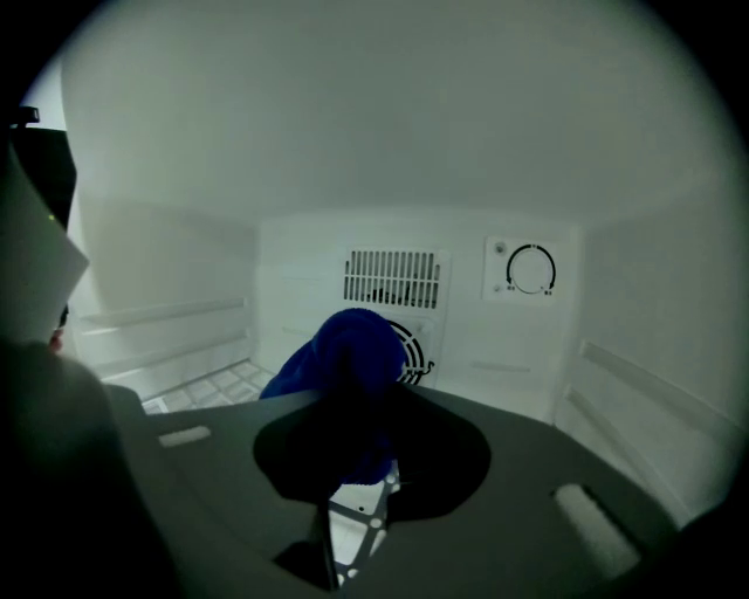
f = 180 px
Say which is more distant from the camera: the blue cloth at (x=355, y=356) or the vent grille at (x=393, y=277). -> vent grille
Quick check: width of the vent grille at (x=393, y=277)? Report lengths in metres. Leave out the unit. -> 0.047
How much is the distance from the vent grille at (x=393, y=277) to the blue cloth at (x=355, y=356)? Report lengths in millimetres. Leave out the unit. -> 80
